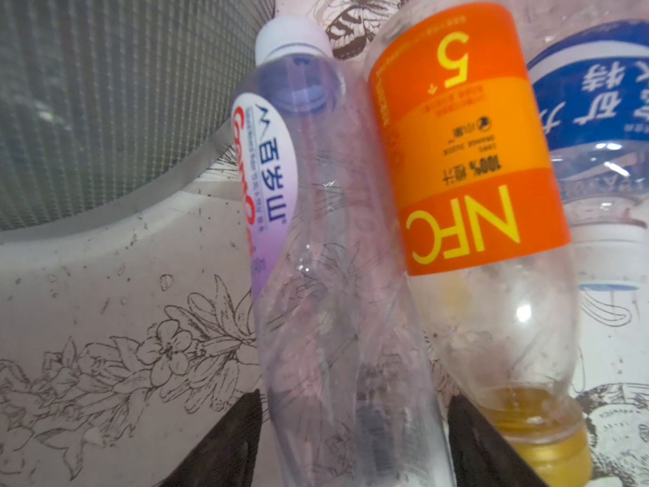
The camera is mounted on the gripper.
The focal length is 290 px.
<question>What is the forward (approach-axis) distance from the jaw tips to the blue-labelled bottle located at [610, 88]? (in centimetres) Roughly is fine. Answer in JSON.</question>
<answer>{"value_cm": 5}</answer>
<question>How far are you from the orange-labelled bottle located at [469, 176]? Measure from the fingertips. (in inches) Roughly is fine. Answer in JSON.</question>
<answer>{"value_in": 3}</answer>
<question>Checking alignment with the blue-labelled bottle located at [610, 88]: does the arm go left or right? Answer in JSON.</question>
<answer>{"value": "right"}</answer>
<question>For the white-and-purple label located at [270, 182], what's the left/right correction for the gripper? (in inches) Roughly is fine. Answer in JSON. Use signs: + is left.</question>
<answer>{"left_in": 1}</answer>
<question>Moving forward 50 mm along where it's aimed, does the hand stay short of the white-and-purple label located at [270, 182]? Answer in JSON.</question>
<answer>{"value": false}</answer>
